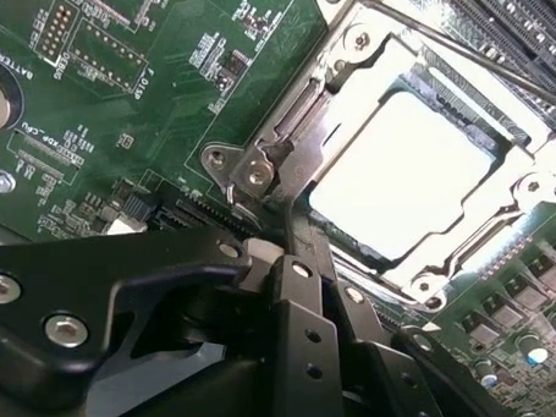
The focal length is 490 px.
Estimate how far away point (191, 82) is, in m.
0.139
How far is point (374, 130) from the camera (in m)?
0.137
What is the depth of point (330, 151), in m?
0.142
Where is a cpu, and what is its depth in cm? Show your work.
Position in the image: (407, 175)
Edges: (358, 238), (449, 123)
Apparent size = sqrt((449 - 358)^2 + (238 - 123)^2) = 147 px
True size: about 4.3 cm
Depth = focal length * true size / apparent size = 490 * 4.3 / 147 = 14.3 cm
